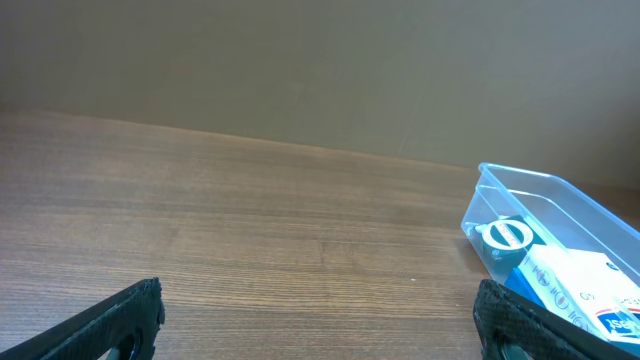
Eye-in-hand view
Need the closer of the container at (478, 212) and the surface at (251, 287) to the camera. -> the surface at (251, 287)
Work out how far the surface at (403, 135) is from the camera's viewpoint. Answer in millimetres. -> about 643 millimetres
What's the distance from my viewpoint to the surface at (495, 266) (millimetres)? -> about 395 millimetres
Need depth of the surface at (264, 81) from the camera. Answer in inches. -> about 22.2 inches
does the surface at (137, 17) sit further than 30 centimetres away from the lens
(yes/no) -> yes
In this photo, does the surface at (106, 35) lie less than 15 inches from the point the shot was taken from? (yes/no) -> no
